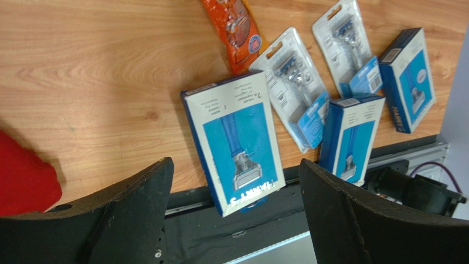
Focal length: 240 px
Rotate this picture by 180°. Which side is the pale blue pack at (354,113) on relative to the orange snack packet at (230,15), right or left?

left

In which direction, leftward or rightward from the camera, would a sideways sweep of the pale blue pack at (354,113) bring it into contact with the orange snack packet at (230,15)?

leftward

